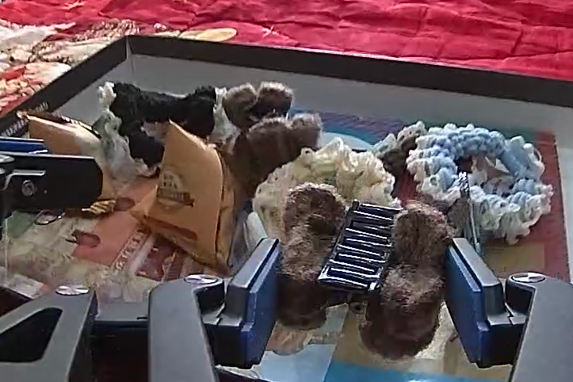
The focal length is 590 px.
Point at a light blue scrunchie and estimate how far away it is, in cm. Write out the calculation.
Location: (512, 202)
Edges: (424, 134), (545, 213)
Apparent span = sqrt((545 - 424)^2 + (213 - 134)^2) = 145 px
Real span ≈ 6.3 cm
Depth = focal length * real span / apparent span = 590 * 6.3 / 145 = 25.6 cm
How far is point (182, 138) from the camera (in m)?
0.227
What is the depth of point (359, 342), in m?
0.194
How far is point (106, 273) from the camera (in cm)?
22.1
